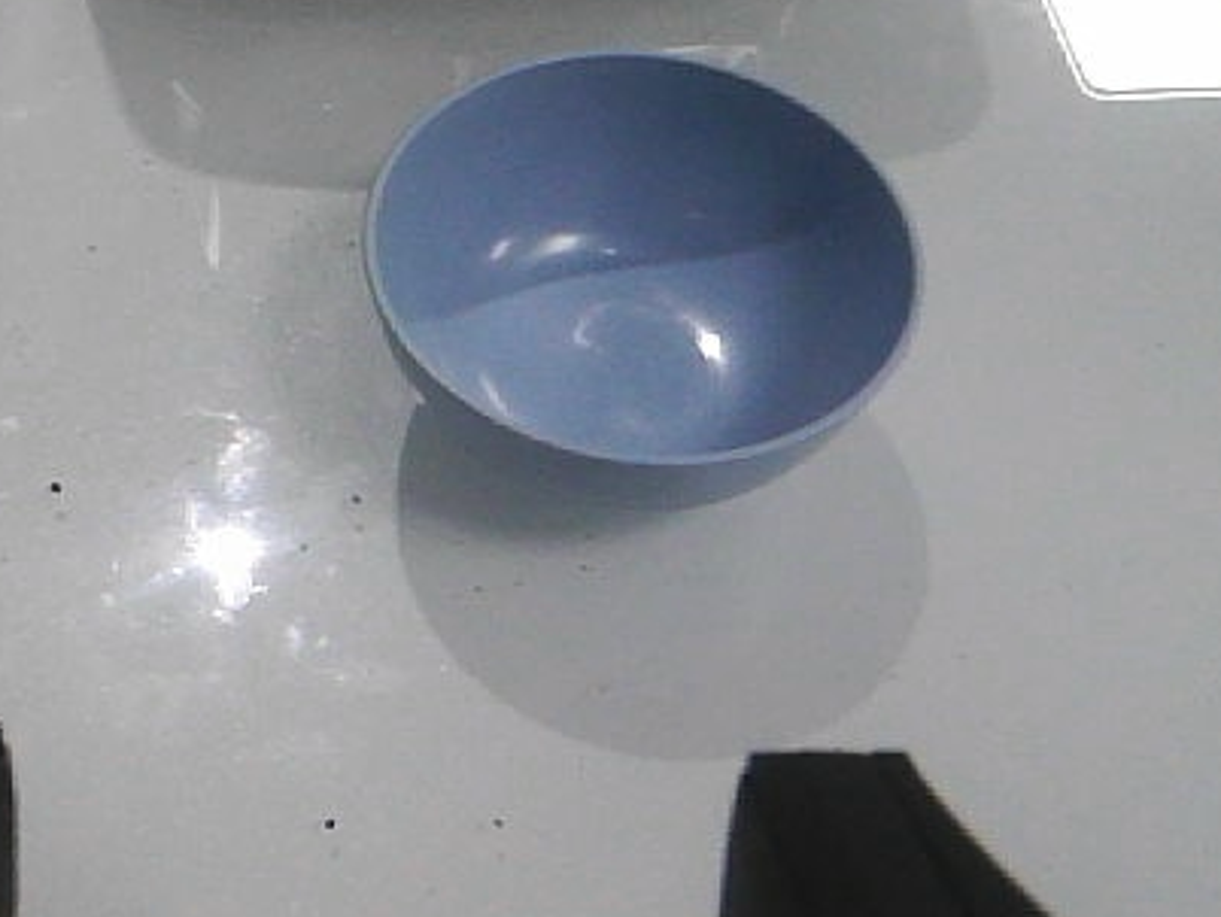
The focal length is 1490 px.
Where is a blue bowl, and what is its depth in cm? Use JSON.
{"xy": [630, 256], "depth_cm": 42.6}
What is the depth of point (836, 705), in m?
0.358
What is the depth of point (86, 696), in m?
0.357
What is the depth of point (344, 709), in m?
0.356
